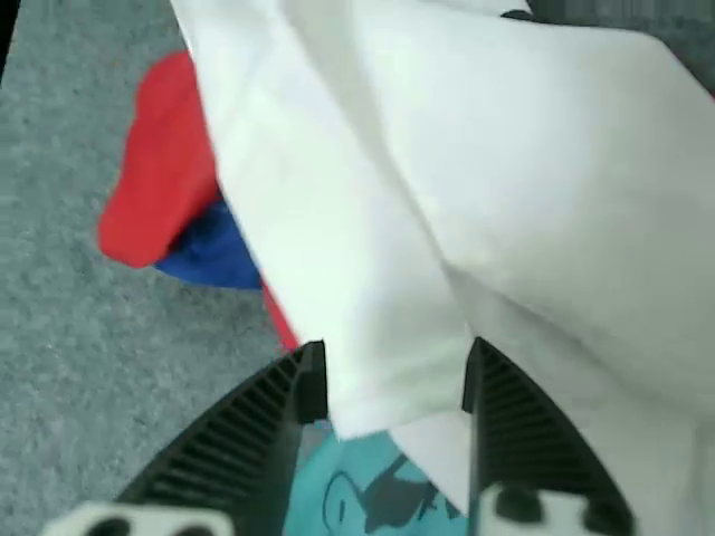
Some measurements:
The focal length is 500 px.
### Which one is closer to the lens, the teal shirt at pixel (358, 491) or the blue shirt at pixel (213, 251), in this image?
teal shirt

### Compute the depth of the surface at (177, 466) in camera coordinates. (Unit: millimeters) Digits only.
87

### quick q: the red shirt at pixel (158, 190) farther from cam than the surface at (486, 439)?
Yes.

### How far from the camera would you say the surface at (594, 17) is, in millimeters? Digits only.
231

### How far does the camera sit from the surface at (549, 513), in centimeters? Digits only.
7.4

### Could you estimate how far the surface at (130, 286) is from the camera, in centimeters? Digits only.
28.5

